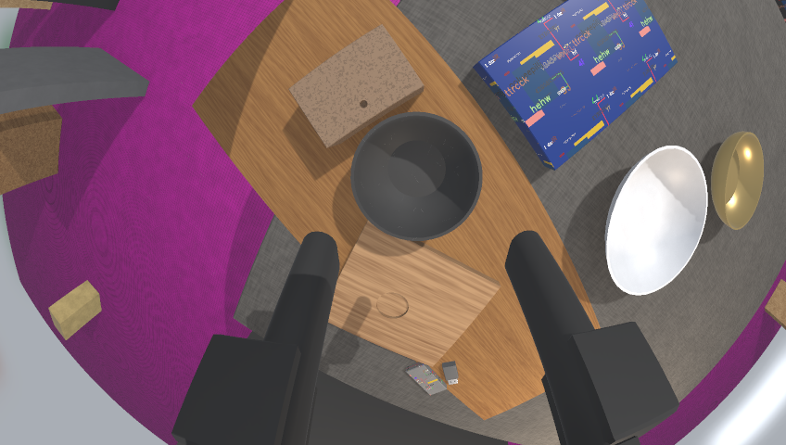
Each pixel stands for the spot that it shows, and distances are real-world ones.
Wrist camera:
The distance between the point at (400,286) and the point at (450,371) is 0.140 m.
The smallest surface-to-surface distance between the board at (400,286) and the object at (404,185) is 0.023 m.
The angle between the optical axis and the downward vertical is 20 degrees.
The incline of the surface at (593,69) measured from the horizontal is 0 degrees.
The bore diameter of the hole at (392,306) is 0.033 m.
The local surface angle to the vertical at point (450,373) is 89 degrees.
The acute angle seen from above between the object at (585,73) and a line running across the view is 41 degrees.
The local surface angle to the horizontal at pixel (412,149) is 0 degrees.
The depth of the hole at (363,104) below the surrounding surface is 0.008 m.
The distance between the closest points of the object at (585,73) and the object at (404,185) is 0.050 m.
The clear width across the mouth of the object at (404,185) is 0.090 m.
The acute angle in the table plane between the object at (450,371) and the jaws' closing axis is 75 degrees.
